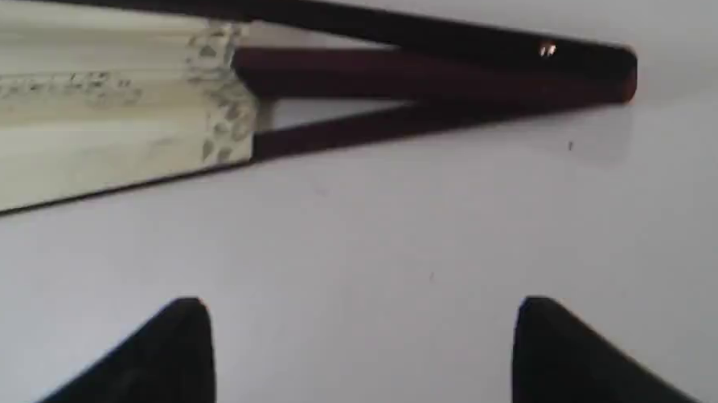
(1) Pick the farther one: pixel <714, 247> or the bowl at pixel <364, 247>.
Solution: Not in this picture
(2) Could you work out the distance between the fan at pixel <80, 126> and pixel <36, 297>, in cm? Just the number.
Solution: 7.1
